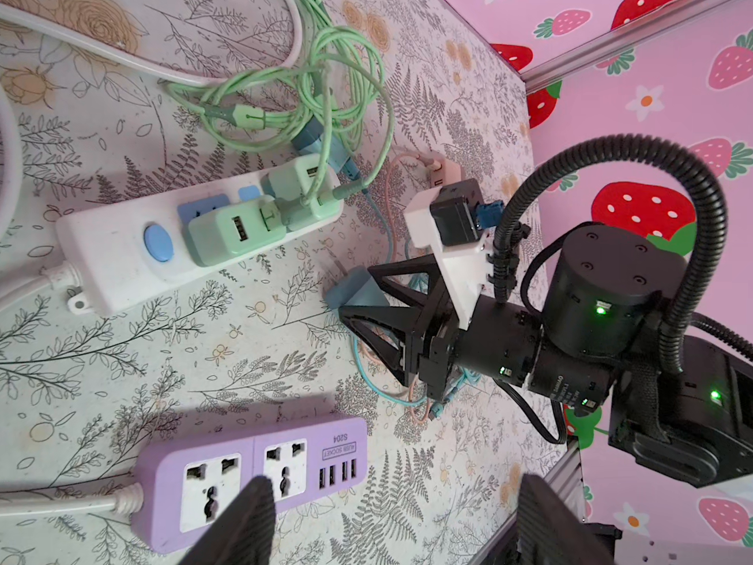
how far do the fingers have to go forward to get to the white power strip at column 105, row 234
12.3cm
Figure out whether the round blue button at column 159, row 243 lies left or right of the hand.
left
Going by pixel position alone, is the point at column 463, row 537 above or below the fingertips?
below
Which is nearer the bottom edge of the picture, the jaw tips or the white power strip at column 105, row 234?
the jaw tips
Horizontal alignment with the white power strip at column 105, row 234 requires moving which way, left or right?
left
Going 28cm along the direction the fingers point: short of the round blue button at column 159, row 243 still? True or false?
false
